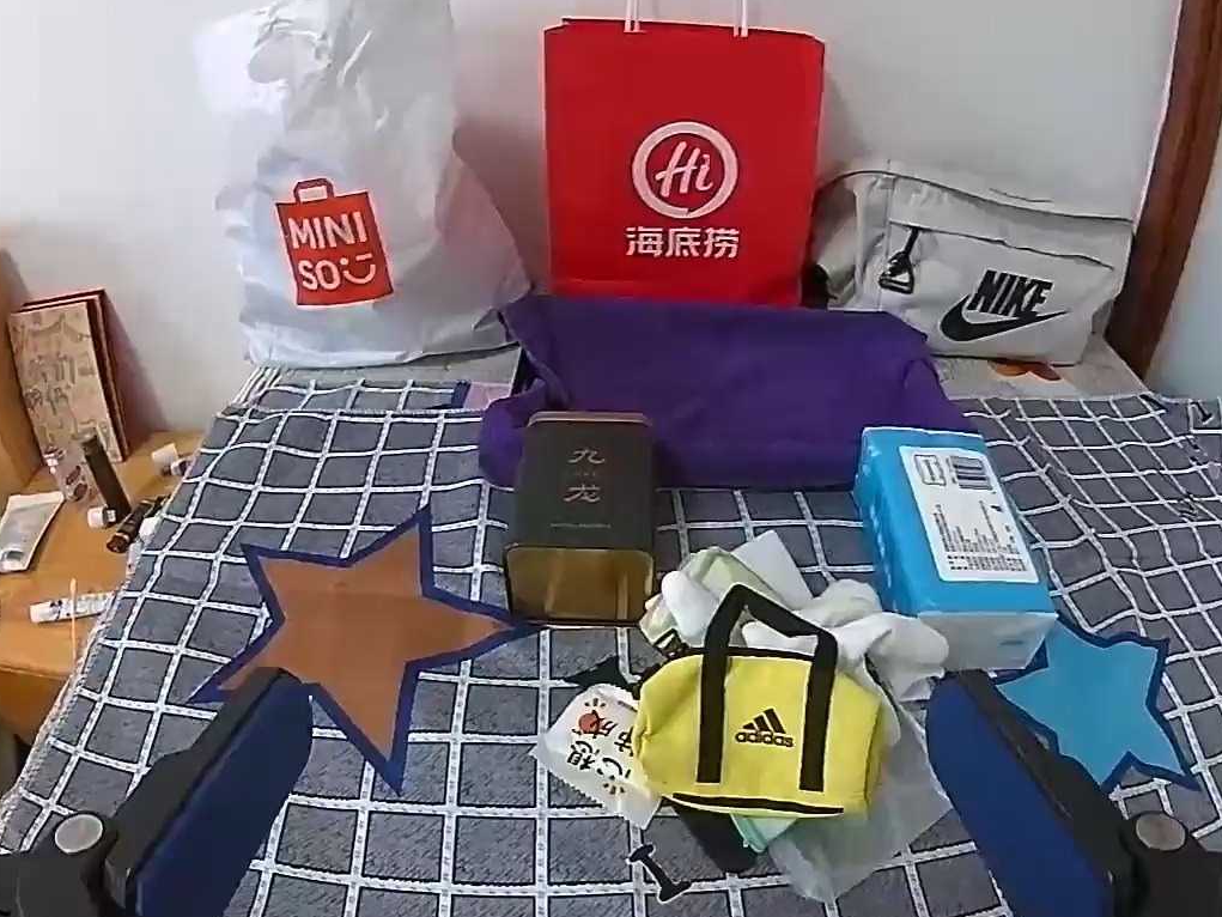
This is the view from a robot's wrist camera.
> which is bigger, the dark tin @ (581, 520) or the Miniso plastic bag @ (347, 196), in real life?
(A) the dark tin (B) the Miniso plastic bag
(B) the Miniso plastic bag
> The grey Nike bag @ (982, 280) stays put; if you carried the Miniso plastic bag @ (347, 196) there, would you move it right or left across the image?
(A) right (B) left
(A) right
> The folded purple garment @ (730, 400) is the goal: which vertical direction on screen gets the Miniso plastic bag @ (347, 196) there?
(A) down (B) up
(A) down
